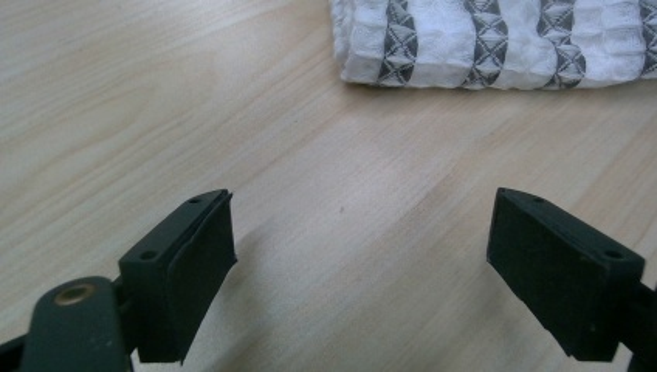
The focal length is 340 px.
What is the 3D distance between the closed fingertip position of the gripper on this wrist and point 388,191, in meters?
0.019

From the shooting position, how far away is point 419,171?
0.130m

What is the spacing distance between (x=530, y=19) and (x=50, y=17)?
0.218 metres

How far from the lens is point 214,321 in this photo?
10.5 centimetres

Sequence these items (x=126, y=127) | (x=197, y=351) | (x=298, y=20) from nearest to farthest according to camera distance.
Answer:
(x=197, y=351), (x=126, y=127), (x=298, y=20)

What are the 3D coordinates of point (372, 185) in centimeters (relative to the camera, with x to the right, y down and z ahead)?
(1.6, 0.0, 12.7)

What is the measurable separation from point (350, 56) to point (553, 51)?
8.6 cm

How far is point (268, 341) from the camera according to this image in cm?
10.3

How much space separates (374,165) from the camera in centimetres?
13.0

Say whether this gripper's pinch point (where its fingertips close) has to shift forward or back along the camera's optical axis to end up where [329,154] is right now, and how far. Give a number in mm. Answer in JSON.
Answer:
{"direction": "forward", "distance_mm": 18}

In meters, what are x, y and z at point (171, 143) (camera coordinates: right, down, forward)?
(-0.062, -0.017, 0.131)

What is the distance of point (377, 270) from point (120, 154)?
10.6cm

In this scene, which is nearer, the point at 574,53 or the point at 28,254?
the point at 28,254

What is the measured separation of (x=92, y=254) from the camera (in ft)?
0.368

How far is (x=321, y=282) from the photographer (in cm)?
11.1

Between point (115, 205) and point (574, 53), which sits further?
point (574, 53)

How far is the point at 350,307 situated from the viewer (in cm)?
10.8

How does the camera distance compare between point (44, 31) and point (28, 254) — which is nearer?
point (28, 254)

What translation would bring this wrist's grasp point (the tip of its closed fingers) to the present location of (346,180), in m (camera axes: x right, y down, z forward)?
(-0.003, -0.010, 0.014)

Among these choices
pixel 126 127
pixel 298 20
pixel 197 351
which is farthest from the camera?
pixel 298 20

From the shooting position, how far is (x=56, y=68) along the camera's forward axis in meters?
0.144

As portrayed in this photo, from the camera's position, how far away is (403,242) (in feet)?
0.388

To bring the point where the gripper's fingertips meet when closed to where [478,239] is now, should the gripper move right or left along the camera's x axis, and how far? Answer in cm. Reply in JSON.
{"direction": "right", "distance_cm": 4.4}

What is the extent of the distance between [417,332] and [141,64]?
155mm

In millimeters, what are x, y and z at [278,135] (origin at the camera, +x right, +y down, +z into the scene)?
(-20, -20, 134)

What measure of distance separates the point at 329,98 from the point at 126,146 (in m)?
0.083
